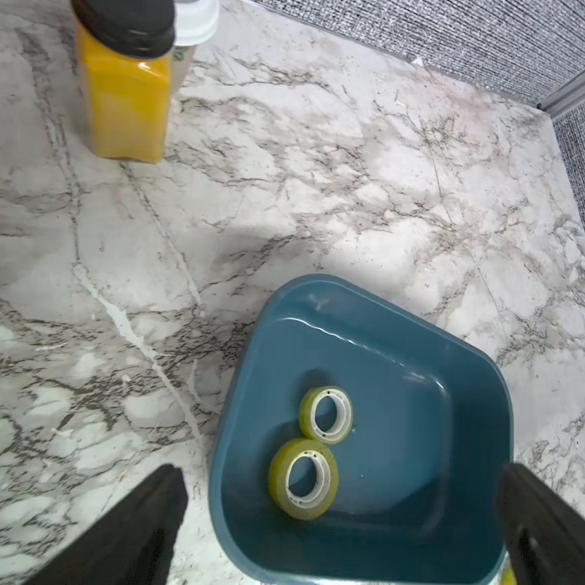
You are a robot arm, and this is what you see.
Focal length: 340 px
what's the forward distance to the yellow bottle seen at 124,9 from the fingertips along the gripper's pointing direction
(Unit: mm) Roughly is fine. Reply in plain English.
Counting only the direction the gripper points, the yellow bottle seen at 124,9 is ahead of the jaw tips by 123 mm.

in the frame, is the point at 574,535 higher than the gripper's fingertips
No.

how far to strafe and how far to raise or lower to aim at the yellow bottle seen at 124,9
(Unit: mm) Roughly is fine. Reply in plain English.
For the TCP to aim directly at the yellow bottle seen at 124,9, the required in-plane correction is 93 mm to the left and 123 mm up.

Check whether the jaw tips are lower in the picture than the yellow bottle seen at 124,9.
Yes.

